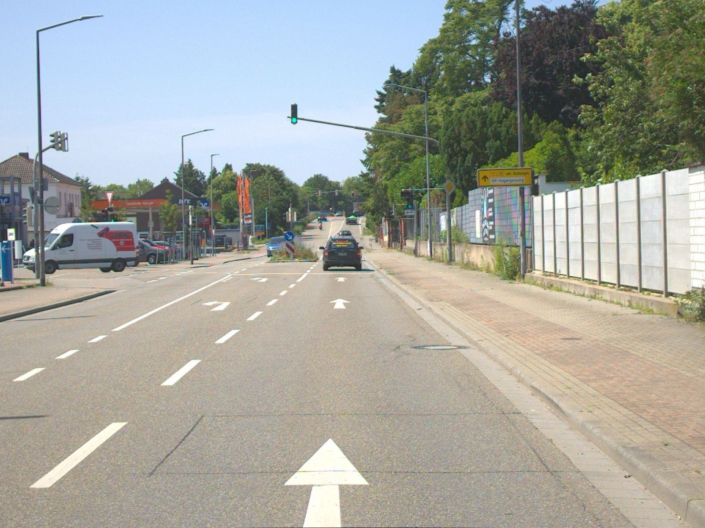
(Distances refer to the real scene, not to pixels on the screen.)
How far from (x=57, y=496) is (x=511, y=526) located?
2648 mm

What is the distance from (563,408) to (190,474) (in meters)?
4.49

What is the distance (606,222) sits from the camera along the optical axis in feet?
103

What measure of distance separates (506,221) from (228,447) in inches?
1562

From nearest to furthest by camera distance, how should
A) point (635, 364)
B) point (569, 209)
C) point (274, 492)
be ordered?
point (274, 492)
point (635, 364)
point (569, 209)

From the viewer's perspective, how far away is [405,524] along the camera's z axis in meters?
7.87

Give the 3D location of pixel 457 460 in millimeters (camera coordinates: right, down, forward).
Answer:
(704, 1314, 10145)

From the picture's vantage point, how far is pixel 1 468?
9.81m

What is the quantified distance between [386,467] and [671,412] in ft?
9.97

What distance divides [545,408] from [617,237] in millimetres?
17477

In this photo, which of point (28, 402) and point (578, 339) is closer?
point (28, 402)

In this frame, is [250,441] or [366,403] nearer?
[250,441]

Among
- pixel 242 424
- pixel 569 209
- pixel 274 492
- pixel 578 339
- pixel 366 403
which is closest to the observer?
pixel 274 492

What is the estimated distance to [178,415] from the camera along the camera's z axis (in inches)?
495

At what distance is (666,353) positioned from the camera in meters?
16.8

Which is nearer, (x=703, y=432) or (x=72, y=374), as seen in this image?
(x=703, y=432)

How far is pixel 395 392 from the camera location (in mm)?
14144

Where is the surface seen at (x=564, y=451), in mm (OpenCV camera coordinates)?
(1461, 1284, 10406)

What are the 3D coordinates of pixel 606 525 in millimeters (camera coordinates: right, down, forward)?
(1312, 1342, 7785)

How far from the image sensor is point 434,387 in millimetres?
14605

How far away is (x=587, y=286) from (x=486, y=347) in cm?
1310

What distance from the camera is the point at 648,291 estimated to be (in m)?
27.0

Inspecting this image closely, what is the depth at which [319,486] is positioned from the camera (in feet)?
29.6
